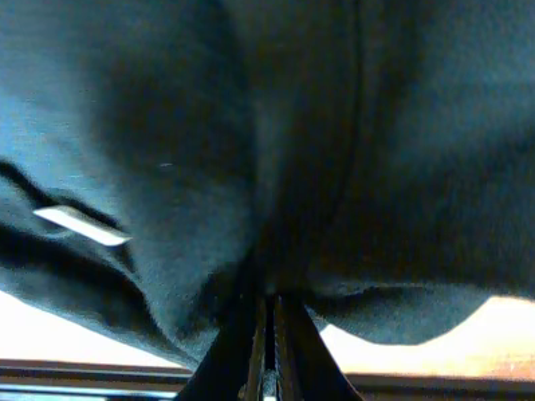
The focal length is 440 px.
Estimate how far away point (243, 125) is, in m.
0.158
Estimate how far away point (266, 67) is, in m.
0.148
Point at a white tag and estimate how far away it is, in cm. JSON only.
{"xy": [62, 215], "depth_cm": 18.2}
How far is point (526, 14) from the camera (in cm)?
14.1
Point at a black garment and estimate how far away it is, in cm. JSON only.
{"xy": [345, 101], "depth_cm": 15.1}
